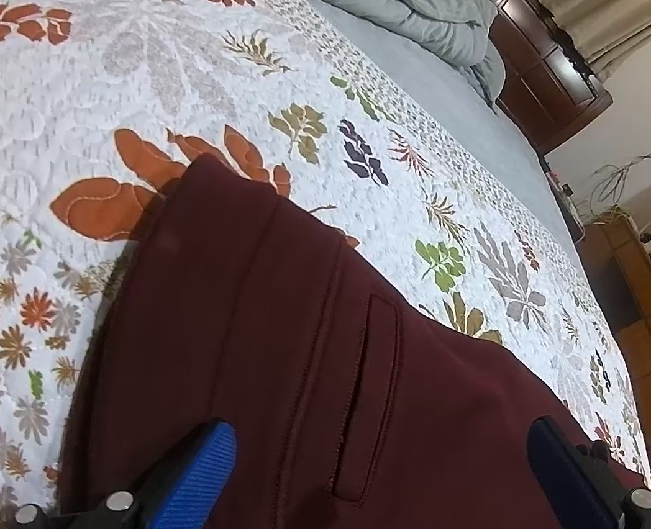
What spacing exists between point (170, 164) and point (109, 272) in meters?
0.074

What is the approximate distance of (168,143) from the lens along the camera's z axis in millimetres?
191

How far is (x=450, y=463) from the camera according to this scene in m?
0.177

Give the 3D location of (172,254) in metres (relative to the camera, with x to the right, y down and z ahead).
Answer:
(-0.058, -0.005, 0.138)

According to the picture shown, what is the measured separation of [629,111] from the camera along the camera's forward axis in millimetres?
1595

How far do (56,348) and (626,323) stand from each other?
2.303 metres

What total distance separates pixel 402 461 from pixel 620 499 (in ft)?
0.390

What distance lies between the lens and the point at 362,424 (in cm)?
15.5

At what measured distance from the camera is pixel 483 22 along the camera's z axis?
1.157 meters

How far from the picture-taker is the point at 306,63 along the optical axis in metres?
0.413

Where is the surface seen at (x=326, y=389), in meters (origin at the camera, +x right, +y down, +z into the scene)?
(0.000, 0.051, 0.152)

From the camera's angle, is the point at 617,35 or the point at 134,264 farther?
the point at 617,35

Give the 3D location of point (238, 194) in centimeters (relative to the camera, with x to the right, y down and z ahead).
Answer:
(-3.9, -3.1, 16.6)

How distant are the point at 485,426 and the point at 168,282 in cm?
19.6

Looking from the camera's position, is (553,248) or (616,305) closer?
(553,248)

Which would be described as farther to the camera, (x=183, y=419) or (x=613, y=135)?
(x=613, y=135)

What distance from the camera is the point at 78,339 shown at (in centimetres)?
11.4

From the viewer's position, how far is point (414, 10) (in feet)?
2.919

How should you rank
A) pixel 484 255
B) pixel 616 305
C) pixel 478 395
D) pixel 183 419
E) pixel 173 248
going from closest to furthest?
1. pixel 183 419
2. pixel 173 248
3. pixel 478 395
4. pixel 484 255
5. pixel 616 305

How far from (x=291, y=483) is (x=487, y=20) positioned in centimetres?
160.1

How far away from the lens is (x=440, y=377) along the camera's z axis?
0.657 feet

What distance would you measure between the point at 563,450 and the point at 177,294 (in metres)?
0.134

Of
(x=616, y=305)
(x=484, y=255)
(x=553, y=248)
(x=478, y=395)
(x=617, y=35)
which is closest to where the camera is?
(x=478, y=395)
